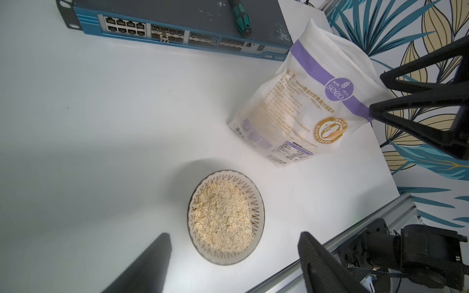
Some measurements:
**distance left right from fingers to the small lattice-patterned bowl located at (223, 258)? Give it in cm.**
Left 1.3 cm.

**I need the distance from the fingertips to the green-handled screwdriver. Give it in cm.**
38.2 cm.

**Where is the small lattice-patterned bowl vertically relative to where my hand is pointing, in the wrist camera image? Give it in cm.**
Down 13.2 cm.

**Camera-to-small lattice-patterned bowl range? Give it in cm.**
21.5 cm.

